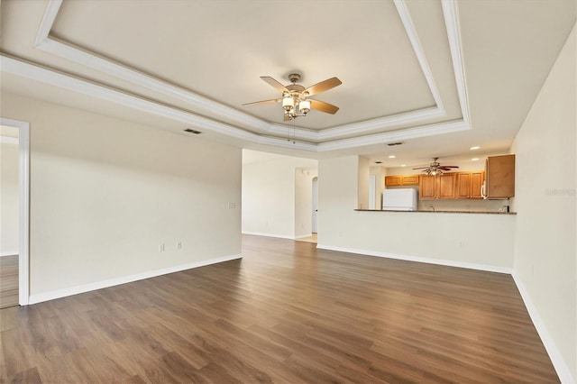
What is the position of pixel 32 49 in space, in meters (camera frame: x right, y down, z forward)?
(-2.30, -1.28, 2.29)

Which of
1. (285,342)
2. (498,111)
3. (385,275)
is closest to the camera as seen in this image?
(285,342)

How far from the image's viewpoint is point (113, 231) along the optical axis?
3.72 m

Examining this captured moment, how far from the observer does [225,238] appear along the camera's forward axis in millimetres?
5328

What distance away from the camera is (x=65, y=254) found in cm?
330

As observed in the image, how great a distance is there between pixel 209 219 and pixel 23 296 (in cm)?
265

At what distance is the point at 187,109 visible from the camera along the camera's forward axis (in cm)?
373

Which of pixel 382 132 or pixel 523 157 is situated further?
pixel 382 132

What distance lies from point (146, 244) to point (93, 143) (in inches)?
65.9

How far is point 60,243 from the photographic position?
3266mm

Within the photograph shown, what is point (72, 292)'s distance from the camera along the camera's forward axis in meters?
3.33

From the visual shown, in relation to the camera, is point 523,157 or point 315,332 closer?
point 315,332

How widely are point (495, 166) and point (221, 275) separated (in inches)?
197

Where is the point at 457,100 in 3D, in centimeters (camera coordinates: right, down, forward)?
(217, -117, 328)

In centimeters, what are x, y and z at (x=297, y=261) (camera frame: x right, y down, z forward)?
(19, 142, 521)

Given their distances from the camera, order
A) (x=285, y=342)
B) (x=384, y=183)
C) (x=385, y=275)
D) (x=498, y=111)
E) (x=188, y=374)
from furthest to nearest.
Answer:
1. (x=384, y=183)
2. (x=385, y=275)
3. (x=498, y=111)
4. (x=285, y=342)
5. (x=188, y=374)

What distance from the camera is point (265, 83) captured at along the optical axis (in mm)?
3178

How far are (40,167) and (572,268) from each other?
5.18 m

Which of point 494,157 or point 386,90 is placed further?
point 494,157

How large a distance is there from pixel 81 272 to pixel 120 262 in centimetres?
46

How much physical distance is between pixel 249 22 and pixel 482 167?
8.07 meters

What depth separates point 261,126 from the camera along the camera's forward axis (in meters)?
4.66

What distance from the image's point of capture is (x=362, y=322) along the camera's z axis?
2.62 m
